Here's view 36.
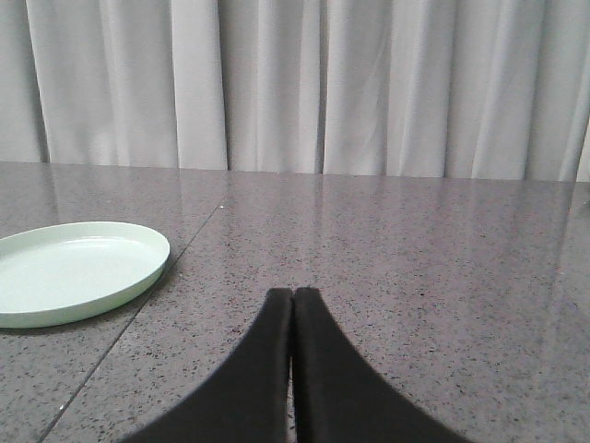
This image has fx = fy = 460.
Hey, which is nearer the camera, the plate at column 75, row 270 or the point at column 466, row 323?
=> The point at column 466, row 323 is the nearer one.
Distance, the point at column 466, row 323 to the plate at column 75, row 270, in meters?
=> Roughly 0.353 m in a straight line.
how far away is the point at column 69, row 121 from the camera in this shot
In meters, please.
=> Roughly 0.816 m.
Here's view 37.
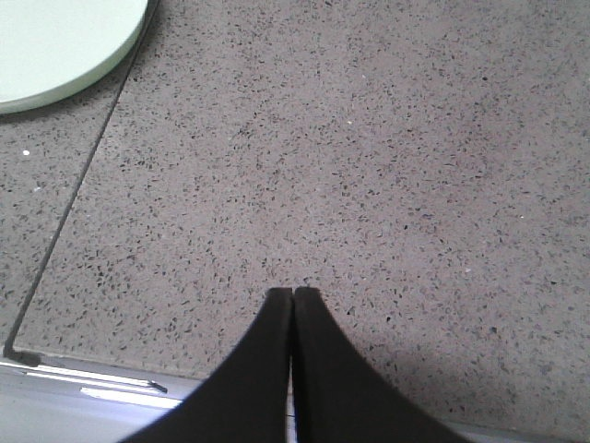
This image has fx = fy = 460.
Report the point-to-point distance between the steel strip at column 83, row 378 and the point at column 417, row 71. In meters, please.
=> Roughly 0.274 m.
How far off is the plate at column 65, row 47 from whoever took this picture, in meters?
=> That's 0.306 m.
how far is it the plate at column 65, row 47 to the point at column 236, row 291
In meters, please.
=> They're about 0.207 m apart.
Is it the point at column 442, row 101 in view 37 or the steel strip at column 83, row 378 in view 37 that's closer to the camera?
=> The steel strip at column 83, row 378 in view 37 is nearer.
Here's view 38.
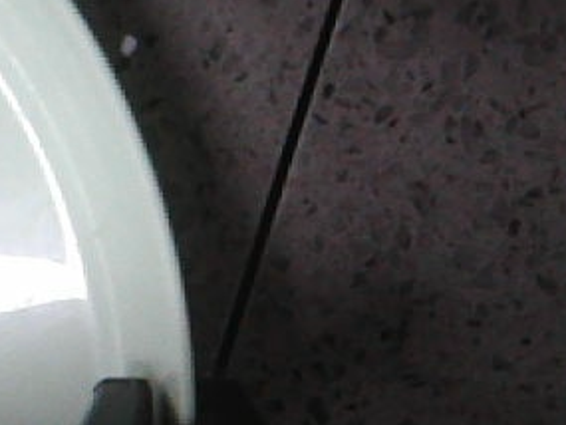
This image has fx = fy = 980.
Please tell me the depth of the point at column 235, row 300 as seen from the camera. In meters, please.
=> It's about 0.127 m away.
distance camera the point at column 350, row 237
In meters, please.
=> The point at column 350, row 237 sits about 0.127 m away.
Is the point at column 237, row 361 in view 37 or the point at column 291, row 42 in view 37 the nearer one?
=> It's the point at column 237, row 361 in view 37.
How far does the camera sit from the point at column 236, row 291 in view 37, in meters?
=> Looks like 0.228 m.
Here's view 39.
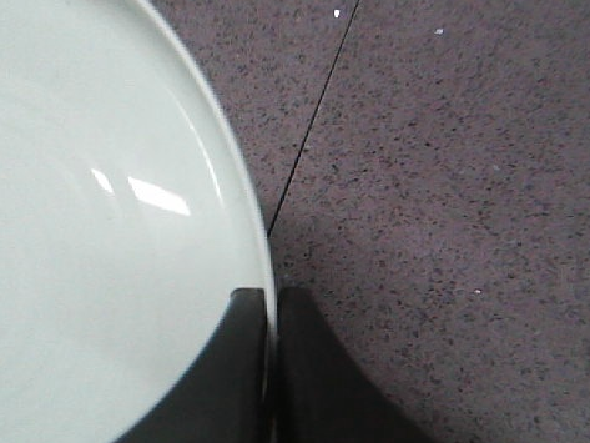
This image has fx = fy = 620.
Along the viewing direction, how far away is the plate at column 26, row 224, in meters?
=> 0.145 m or so.
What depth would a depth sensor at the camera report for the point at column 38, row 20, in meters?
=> 0.143 m, roughly.
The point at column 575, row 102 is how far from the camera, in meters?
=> Looks like 0.329 m.
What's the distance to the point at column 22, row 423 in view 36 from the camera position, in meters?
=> Roughly 0.261 m.
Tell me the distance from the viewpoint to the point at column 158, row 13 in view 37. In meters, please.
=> That's 0.330 m.
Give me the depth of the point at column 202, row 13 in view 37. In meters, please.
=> It's 0.332 m away.
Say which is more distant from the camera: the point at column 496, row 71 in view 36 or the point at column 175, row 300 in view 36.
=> The point at column 496, row 71 in view 36 lies farther out.
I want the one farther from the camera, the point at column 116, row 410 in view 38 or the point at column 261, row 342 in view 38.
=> It's the point at column 261, row 342 in view 38.
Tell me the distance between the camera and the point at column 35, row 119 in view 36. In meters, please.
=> I'd say 0.827 m.
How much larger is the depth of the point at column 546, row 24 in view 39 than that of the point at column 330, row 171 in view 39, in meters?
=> That's about 0.054 m.
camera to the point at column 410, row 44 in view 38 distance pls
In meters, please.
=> Somewhere near 0.125 m.
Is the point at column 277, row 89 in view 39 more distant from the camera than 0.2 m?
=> yes
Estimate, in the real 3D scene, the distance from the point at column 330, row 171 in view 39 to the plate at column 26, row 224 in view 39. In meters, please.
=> Best guess: 0.179 m.
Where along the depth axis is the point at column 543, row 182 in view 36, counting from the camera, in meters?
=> The depth is 0.775 m.
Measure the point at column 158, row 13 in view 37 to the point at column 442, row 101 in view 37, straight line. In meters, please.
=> Looks like 0.208 m.
